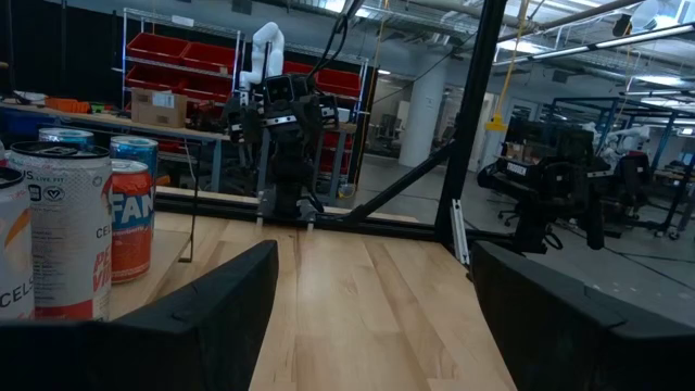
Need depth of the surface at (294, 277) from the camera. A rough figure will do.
55 centimetres
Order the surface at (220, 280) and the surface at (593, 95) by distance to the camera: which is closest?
the surface at (220, 280)
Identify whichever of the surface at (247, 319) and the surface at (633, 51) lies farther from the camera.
the surface at (633, 51)
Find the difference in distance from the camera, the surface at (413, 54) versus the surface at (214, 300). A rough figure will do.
499 centimetres
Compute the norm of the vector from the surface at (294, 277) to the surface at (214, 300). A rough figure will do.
50 centimetres
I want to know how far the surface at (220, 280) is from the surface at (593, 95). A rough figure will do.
610 centimetres
